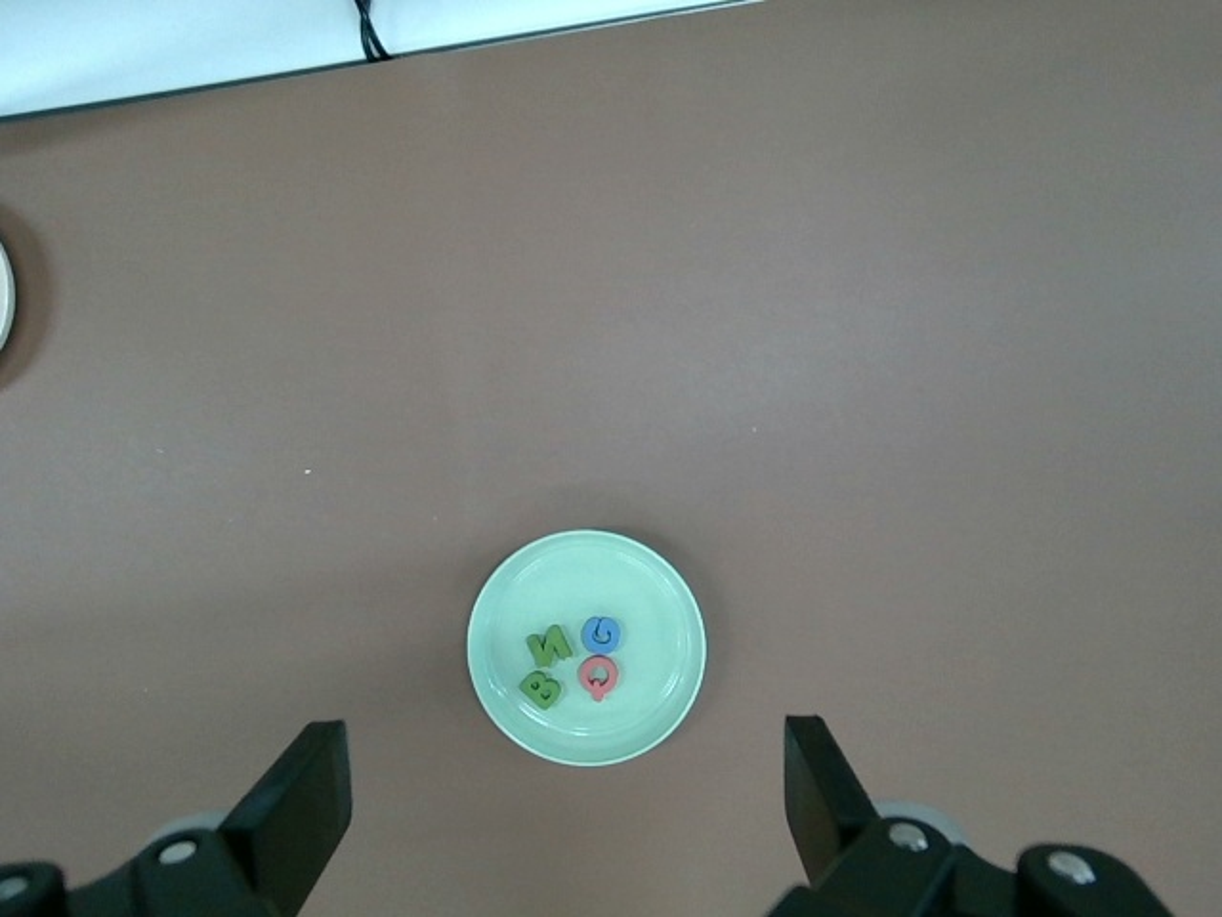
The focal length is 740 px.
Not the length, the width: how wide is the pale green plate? 19.7 centimetres
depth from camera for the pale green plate 63.0 centimetres
